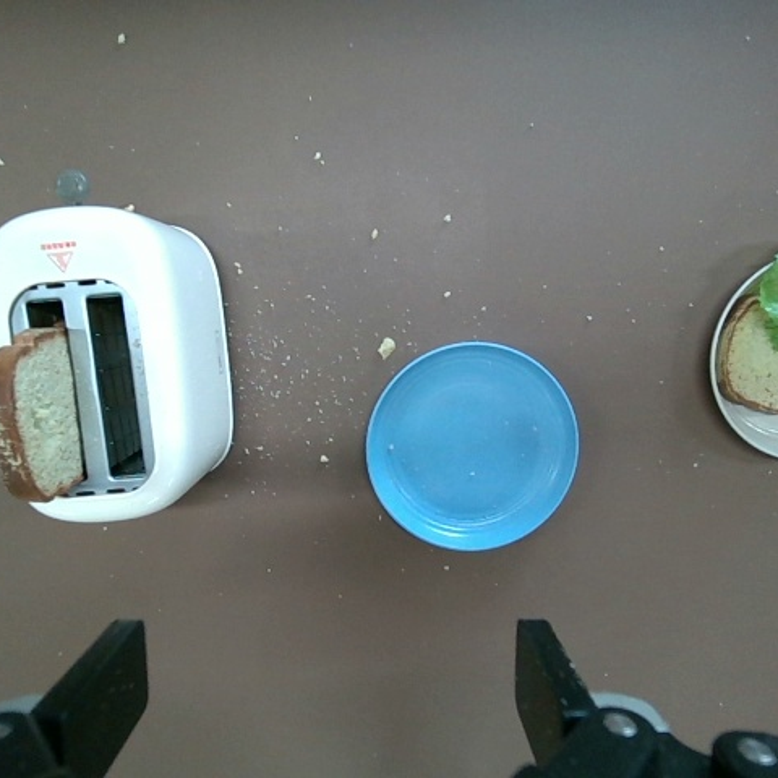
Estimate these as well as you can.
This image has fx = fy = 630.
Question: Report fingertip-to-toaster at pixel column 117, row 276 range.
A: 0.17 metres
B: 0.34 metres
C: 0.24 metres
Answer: B

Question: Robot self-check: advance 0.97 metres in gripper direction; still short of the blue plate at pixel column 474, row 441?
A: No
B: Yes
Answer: A

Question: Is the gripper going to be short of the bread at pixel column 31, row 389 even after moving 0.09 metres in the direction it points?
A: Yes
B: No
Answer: A

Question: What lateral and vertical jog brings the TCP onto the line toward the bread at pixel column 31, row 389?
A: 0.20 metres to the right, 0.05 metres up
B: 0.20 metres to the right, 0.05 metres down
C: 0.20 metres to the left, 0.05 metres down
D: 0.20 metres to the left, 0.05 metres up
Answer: D

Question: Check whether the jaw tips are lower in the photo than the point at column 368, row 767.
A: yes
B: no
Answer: B

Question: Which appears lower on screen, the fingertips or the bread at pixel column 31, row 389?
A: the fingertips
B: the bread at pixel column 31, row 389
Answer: A

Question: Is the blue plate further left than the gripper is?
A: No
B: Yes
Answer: A

